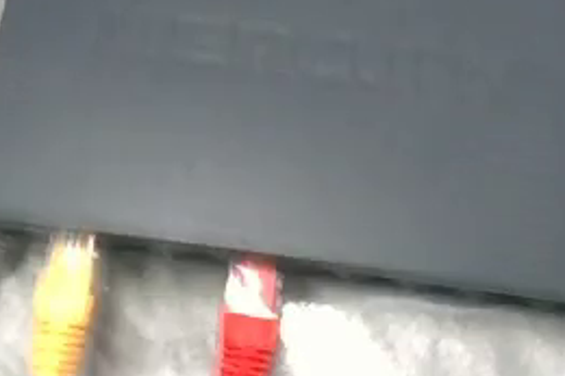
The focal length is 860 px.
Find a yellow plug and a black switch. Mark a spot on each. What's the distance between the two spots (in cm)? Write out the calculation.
Yellow plug: pixel (61, 303), depth ≈ 20.7 cm
Black switch: pixel (329, 77), depth ≈ 21.2 cm
Offset across the image ≈ 8.6 cm
Depth offset = 21.2 - 20.7 = 0.5 cm
Distance = √(offset across the image² + depth offset²) = √(8.6² + 0.5²) = 8.6 cm
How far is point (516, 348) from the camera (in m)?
0.217
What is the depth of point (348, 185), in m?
0.207
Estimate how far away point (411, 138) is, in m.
0.208
